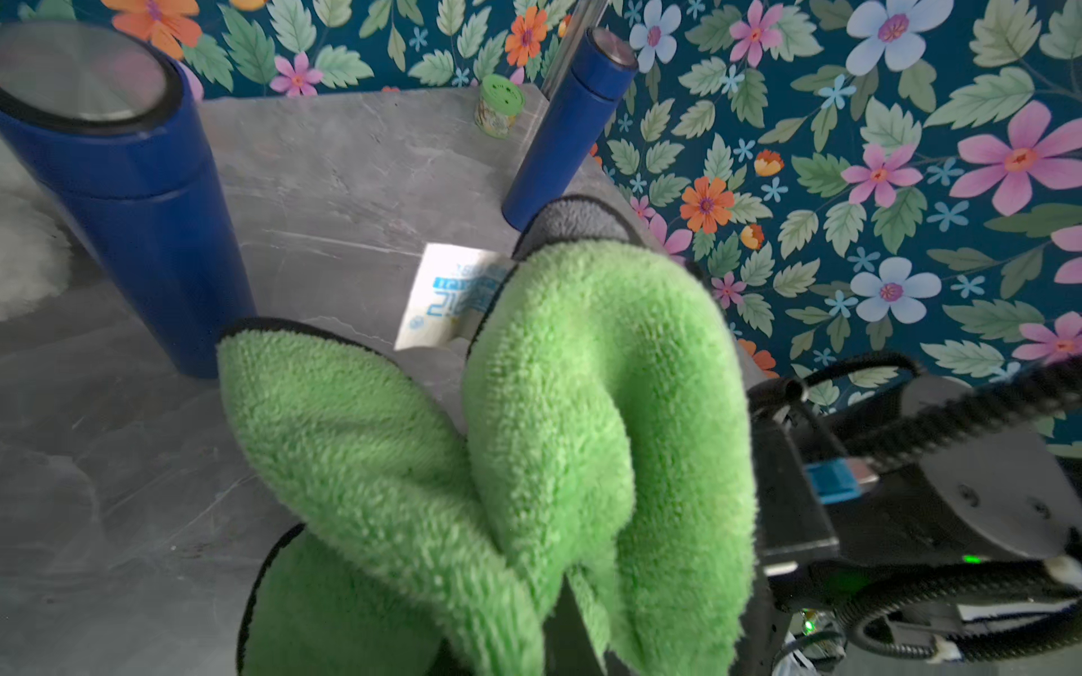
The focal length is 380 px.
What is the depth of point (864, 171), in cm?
47.5
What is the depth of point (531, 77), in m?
0.72
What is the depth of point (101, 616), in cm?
23.0
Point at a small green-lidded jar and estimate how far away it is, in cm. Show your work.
Position in the image: (501, 102)
Edge pixels: (478, 102), (521, 111)
Size in pixels = sqrt((521 - 478)**2 + (111 - 102)**2) = 44 px
Actual size ~ 6.6 cm
Depth = focal length * actual size / size in pixels = 380 * 6.6 / 44 = 57.0 cm
